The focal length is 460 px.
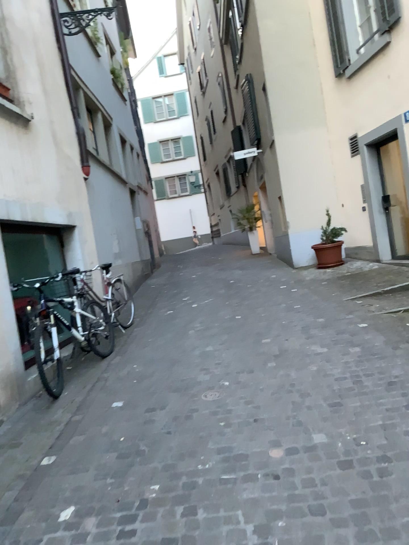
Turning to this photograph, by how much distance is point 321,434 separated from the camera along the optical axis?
8.85 ft

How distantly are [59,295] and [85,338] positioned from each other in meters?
0.70

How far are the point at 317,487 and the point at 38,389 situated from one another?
2.68 m

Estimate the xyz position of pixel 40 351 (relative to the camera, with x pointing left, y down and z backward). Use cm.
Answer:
(137, 71, -383)

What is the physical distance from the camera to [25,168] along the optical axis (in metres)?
4.49

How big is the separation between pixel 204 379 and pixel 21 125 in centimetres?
302

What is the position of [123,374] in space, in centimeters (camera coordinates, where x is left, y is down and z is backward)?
(75, 102, -429)

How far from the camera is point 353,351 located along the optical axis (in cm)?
398

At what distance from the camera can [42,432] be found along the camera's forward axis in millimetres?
3275

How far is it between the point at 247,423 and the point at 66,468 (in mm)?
1149

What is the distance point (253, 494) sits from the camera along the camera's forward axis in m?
2.24

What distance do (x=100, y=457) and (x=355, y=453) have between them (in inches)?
59.4

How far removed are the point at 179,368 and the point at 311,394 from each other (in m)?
1.40

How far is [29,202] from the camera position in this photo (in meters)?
4.50

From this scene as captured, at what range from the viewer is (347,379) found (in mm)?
3422

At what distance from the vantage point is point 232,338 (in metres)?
4.94

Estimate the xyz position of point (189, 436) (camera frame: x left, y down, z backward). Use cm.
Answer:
(9, 108, -290)

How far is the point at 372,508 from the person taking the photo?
6.63 feet
